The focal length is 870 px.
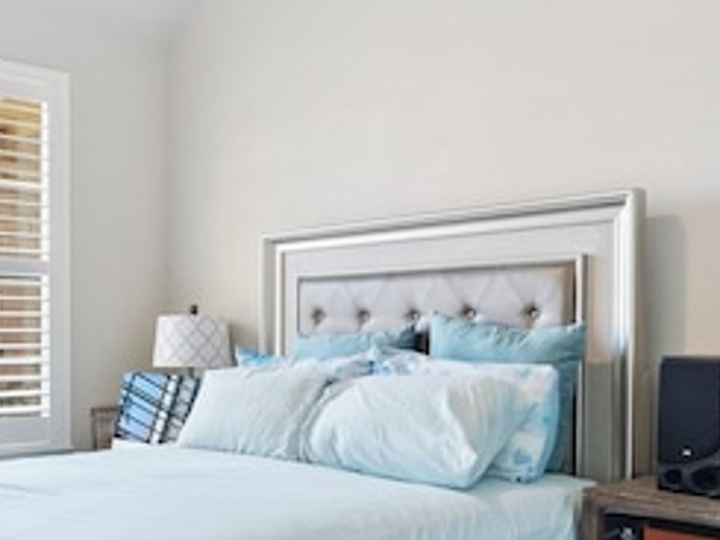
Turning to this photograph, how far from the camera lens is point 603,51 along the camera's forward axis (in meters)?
3.08

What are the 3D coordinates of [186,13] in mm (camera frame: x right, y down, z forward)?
(-907, -1293, 4508)

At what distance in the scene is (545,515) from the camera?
234 centimetres

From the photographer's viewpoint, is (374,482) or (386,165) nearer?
(374,482)

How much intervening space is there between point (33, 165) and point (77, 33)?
0.70 metres

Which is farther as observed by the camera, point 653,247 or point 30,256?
point 30,256

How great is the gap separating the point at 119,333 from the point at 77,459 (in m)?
1.74

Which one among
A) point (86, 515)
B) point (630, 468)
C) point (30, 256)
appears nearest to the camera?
point (86, 515)

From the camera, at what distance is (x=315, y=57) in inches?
154

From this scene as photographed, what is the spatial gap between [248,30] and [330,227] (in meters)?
1.22

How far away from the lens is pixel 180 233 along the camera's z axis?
14.7 ft

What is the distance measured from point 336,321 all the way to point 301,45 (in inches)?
50.2

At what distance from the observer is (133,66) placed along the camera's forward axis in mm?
4460

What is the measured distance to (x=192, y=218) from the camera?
442cm

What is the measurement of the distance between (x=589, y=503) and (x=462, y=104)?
159cm

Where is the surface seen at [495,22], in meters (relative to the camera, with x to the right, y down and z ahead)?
(0.44, -0.85, 3.34)

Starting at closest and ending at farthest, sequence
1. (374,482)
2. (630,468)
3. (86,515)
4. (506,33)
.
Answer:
(86,515)
(374,482)
(630,468)
(506,33)

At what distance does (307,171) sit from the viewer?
391cm

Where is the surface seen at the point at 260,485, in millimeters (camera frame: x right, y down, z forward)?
(-266, 565, 2228)

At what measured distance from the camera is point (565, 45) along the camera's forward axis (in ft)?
10.4

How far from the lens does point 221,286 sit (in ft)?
13.9

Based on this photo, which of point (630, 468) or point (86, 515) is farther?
point (630, 468)

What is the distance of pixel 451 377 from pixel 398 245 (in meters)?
0.94
